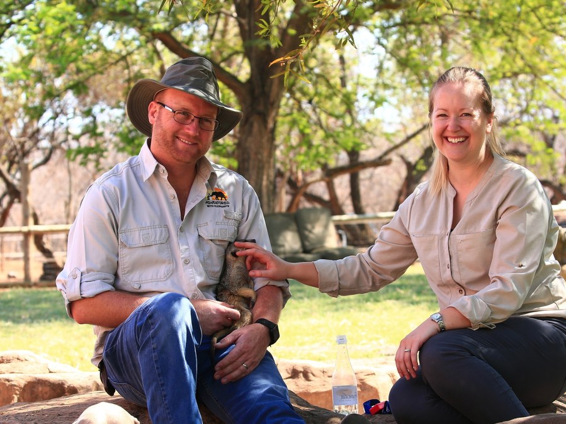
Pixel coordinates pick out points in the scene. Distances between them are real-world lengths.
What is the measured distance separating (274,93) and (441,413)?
10342mm

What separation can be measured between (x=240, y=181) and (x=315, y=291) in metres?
7.63

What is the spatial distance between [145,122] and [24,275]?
1157cm

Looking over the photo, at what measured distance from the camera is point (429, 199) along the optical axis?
3.23m

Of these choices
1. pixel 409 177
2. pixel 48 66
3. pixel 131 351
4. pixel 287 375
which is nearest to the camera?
pixel 131 351

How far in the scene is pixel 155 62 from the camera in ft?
52.6

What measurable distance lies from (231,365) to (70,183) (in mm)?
21857

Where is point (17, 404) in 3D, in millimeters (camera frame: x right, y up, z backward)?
(-1384, -1006, -3951)

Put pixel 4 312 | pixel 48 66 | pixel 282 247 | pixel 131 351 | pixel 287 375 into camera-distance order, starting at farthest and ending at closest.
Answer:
pixel 48 66
pixel 282 247
pixel 4 312
pixel 287 375
pixel 131 351

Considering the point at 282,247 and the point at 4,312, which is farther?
the point at 282,247

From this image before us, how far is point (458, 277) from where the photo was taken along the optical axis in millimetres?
3059

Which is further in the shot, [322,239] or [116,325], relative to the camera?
[322,239]

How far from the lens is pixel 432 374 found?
110 inches

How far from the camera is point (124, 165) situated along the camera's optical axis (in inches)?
134

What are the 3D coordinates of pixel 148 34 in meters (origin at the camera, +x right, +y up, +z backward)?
(-2.12, 2.80, -11.89)

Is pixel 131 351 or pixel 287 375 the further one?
pixel 287 375

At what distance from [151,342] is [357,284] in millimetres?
1109

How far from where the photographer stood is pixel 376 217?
55.3ft

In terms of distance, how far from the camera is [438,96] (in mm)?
3045

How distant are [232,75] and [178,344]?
10426mm

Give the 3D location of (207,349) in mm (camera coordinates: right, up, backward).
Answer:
(-307, -559, -3060)

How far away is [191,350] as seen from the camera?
2797mm

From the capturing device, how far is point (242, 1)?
12920 millimetres
